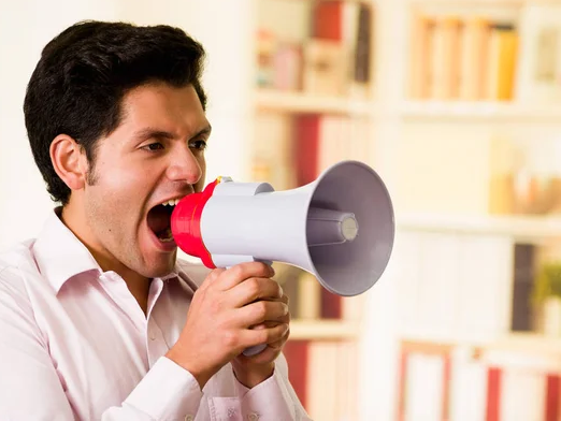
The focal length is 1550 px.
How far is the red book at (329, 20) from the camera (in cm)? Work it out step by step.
Edge pixels: (327, 0), (327, 39)
Actual size ≈ 15.1 cm
Size in pixels = 39 - 0 = 39 px
Depth = focal length · actual size / size in pixels = 1550 · 15.1 / 39 = 600.1 cm
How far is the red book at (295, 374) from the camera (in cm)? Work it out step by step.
Edge pixels: (307, 340), (305, 408)
Actual size ≈ 25.4 cm
Size in pixels = √((307 - 305)² + (408 - 340)²) = 68 px
Depth = focal length · actual size / size in pixels = 1550 · 25.4 / 68 = 579.0 cm
